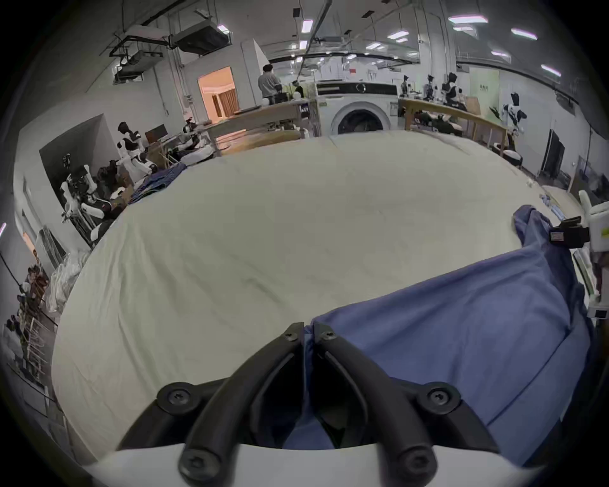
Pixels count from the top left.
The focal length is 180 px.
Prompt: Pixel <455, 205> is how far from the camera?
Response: 27.6 cm

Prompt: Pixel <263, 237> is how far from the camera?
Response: 27.7 cm

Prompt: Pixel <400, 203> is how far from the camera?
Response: 29.7 cm

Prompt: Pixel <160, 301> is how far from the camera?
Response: 20.7 cm

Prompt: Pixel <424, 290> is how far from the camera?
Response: 16.3 cm

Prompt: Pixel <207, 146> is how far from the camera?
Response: 290.9 cm

